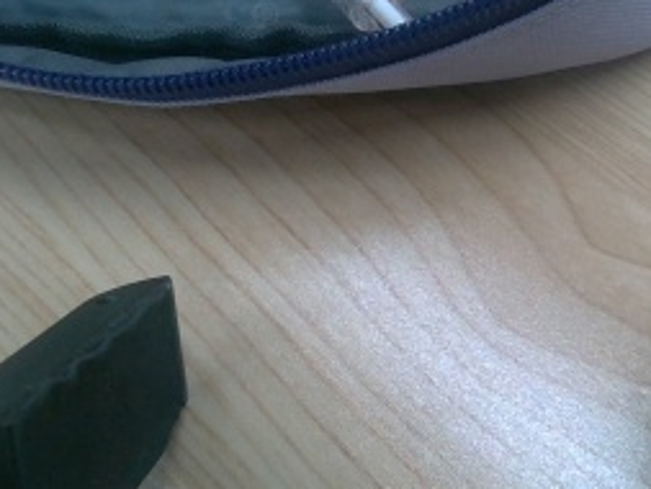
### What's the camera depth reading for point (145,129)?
~13.1 centimetres

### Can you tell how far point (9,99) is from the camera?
~14.0 centimetres

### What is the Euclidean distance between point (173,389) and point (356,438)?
~3.1 centimetres

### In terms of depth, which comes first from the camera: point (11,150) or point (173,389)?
point (173,389)

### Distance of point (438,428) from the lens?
~9.1 centimetres

